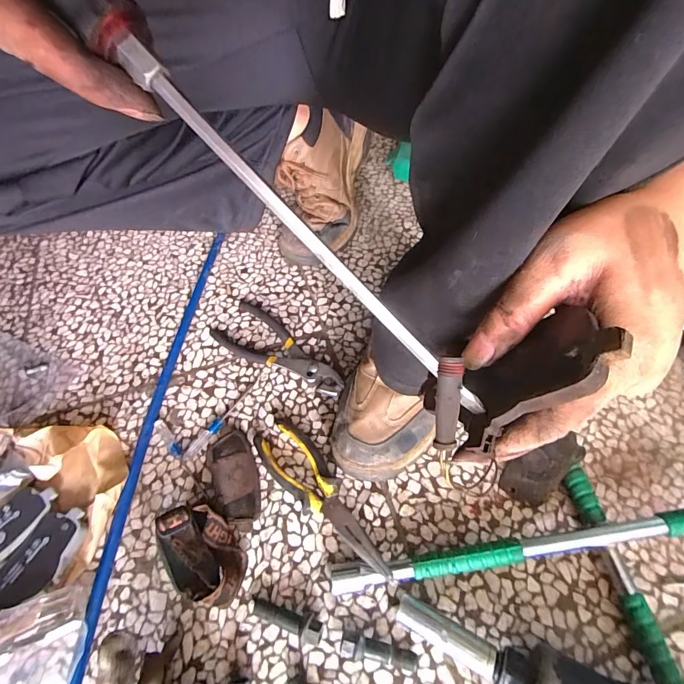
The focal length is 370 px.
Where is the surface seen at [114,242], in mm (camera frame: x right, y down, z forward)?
(-372, -163, 612)

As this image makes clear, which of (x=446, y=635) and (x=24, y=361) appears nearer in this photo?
(x=446, y=635)

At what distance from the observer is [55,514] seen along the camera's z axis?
0.373 meters

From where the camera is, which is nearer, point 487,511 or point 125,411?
point 487,511

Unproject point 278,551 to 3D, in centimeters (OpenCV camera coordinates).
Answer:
(-6.2, 20.4, 36.4)

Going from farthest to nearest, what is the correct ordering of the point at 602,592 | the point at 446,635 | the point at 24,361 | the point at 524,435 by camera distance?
the point at 24,361 → the point at 602,592 → the point at 446,635 → the point at 524,435

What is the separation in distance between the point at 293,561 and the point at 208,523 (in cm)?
8.9

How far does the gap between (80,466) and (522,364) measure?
45.6 centimetres

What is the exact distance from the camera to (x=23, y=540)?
36.3 centimetres

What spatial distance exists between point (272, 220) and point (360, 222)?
0.146 m

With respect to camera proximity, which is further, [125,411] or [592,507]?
[125,411]

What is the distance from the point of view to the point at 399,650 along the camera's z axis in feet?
1.017

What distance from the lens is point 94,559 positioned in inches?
14.39

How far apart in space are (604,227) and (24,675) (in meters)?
0.535

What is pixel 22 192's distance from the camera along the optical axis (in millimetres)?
316

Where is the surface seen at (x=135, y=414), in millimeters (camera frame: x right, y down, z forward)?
(-248, 87, 449)

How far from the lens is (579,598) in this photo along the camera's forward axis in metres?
0.331

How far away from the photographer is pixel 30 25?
0.358 ft

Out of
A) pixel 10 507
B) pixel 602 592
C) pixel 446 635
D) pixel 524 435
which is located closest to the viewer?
pixel 524 435

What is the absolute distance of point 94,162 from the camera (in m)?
0.343

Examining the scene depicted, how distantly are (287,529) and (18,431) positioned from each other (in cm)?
32.4

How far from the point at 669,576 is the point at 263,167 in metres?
0.600

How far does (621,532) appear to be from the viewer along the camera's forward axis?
339mm
